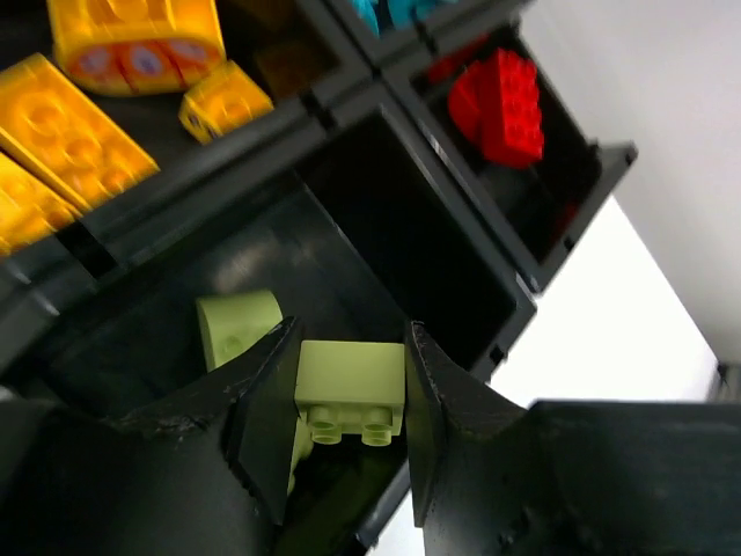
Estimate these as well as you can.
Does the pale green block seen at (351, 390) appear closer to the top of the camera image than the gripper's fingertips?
No

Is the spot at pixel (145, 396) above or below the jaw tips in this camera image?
Below

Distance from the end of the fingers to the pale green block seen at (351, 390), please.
Approx. 2.5 cm

